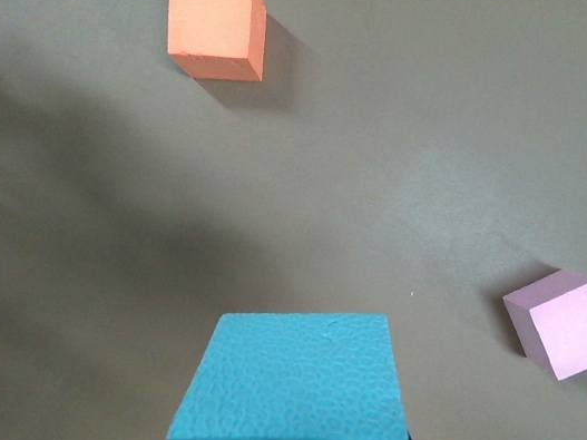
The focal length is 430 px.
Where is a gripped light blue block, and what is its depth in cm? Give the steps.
Pixel: (289, 434)
Endpoints: (173, 420), (404, 420)
Span in the image = 404 - 173 = 231 px
Actual span ~ 6.0 cm
Distance from the camera = focal length * actual span / span in the image = 430 * 6.0 / 231 = 11.2 cm
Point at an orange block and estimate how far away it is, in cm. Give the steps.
Pixel: (216, 28)
Endpoints: (168, 36), (264, 36)
Span in the image = 264 - 168 = 96 px
Actual span ~ 7.5 cm
Distance from the camera = focal length * actual span / span in the image = 430 * 7.5 / 96 = 33.6 cm
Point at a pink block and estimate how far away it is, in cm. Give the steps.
Pixel: (564, 318)
Endpoints: (546, 277), (585, 369)
Span in the image = sqrt((585 - 546)**2 + (369 - 277)**2) = 100 px
Actual span ~ 8.0 cm
Distance from the camera = focal length * actual span / span in the image = 430 * 8.0 / 100 = 34.4 cm
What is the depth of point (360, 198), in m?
0.38
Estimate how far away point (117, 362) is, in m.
0.40
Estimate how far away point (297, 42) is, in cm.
36.9
